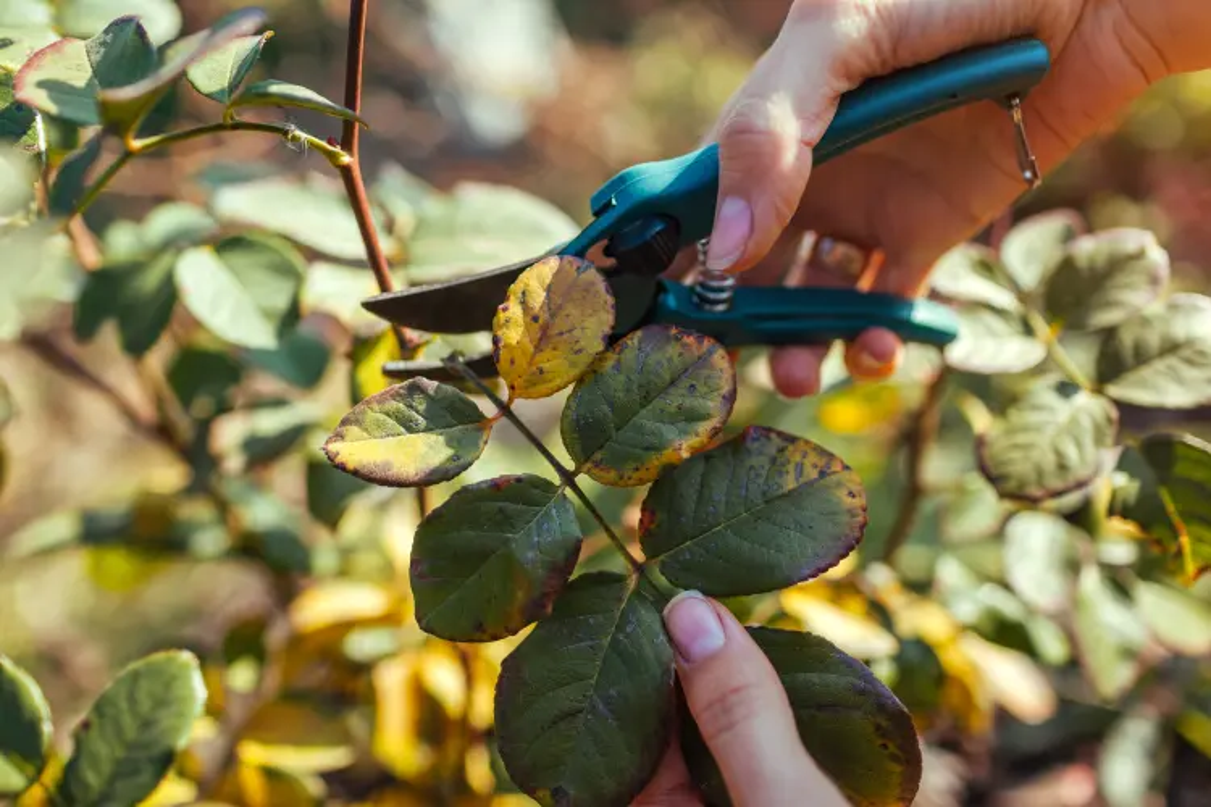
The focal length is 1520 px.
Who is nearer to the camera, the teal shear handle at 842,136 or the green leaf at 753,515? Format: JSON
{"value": "green leaf"}
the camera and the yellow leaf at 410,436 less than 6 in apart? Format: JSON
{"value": false}
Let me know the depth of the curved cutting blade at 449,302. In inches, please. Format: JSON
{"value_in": 16.1}
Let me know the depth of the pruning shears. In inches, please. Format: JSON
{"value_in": 17.1}
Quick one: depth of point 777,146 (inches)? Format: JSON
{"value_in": 16.4}
